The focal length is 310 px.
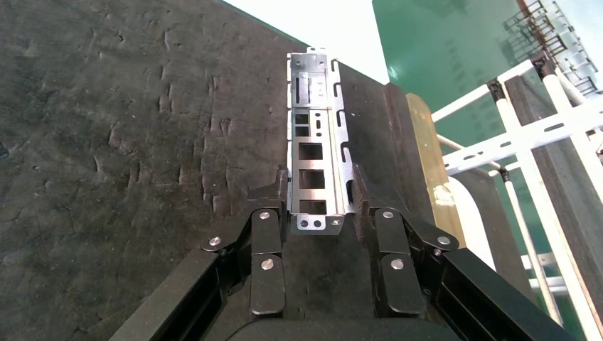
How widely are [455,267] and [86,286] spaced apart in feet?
0.412

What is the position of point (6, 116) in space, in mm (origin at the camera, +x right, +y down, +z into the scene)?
(-110, -22, 114)

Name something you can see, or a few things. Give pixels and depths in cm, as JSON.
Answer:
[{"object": "black container", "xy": [129, 142], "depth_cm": 13.8}]

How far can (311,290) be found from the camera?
170 mm

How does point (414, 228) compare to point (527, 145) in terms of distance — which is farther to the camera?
point (527, 145)

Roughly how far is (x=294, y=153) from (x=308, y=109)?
3.4 cm

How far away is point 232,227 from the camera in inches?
4.53

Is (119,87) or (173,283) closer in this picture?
(173,283)

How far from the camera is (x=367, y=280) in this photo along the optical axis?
198 mm

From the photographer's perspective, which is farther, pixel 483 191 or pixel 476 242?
pixel 483 191

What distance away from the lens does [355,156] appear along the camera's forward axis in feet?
0.772

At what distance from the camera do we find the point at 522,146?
0.378m

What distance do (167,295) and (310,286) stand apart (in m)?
0.101

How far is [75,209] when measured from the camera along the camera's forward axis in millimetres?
116

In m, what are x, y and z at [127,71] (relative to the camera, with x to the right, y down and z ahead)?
(-0.085, -0.050, 0.149)

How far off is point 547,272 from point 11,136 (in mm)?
1750

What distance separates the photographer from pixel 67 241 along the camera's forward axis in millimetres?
111

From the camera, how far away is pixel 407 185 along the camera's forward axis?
25.7 centimetres
